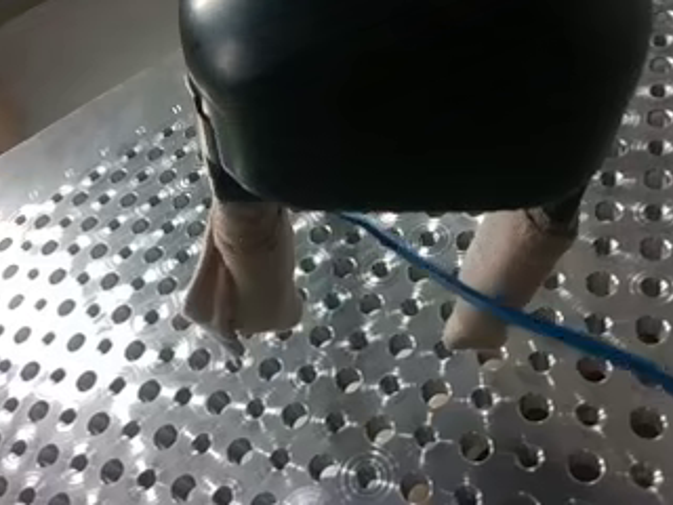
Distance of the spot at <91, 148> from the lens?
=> around 32.1 cm
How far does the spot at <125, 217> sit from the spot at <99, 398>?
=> around 8.7 cm
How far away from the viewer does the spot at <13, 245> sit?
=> around 29.4 cm
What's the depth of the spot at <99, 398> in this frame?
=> around 22.6 cm
